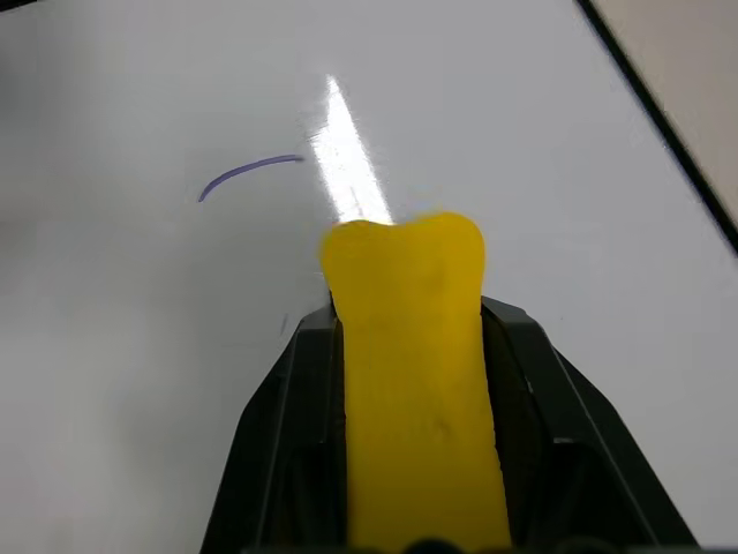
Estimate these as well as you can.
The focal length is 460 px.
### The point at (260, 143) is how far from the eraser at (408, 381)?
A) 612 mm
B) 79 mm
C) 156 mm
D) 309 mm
B) 79 mm

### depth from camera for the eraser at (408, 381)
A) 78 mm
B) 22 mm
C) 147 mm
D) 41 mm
A) 78 mm

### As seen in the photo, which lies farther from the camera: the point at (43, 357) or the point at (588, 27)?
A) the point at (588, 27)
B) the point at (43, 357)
A) the point at (588, 27)

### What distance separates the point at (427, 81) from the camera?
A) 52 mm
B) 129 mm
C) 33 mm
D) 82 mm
B) 129 mm

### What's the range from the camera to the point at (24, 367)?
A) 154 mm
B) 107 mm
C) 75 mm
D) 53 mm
B) 107 mm

